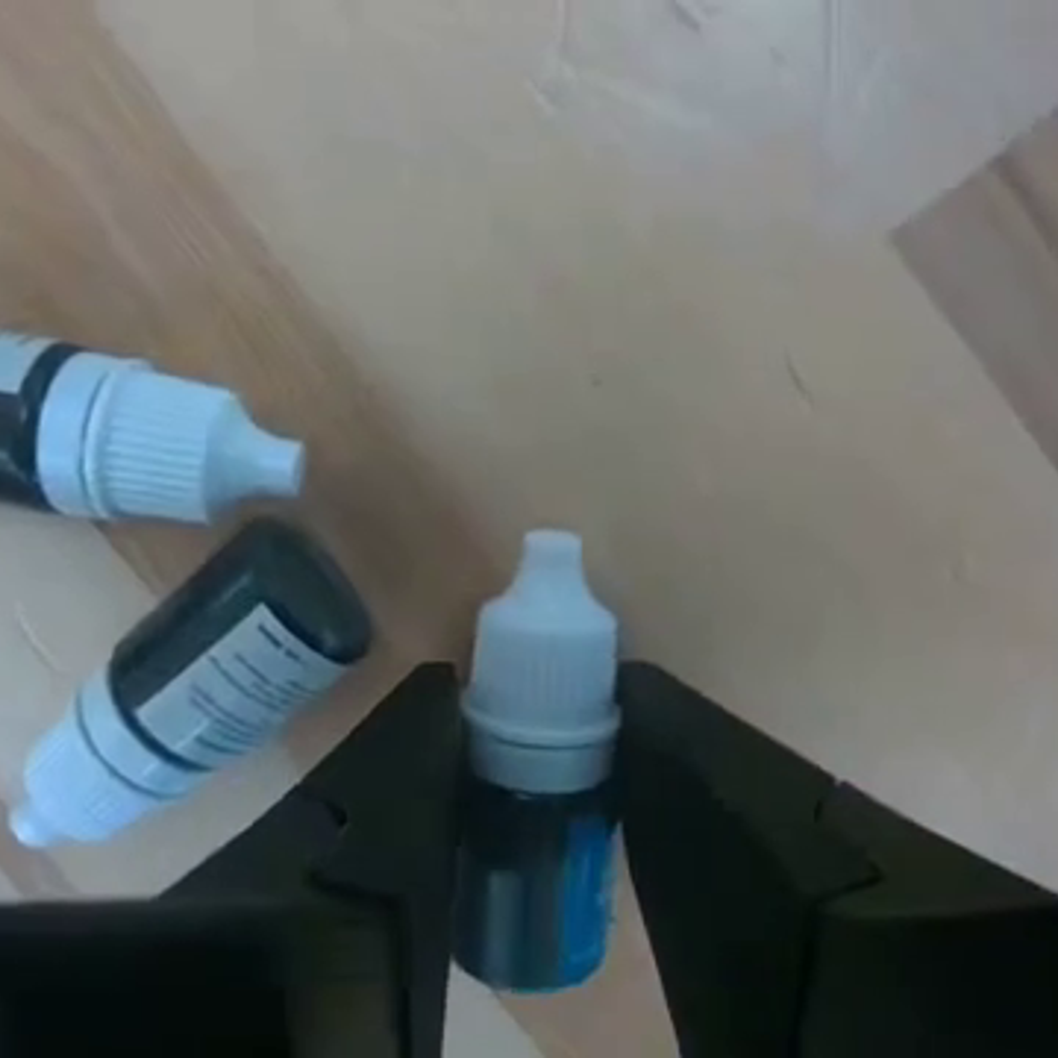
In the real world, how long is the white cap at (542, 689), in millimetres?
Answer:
My estimate is 27 mm.
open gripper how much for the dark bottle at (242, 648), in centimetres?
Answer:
Best guess: 1.8 cm.
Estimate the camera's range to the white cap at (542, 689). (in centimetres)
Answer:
Maybe 9.6 cm.
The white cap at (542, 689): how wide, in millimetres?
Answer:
15 mm or so.
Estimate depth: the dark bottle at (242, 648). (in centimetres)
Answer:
It's roughly 10.3 cm from the lens.
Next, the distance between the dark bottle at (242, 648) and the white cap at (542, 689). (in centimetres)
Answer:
It comes to 3.3 cm.
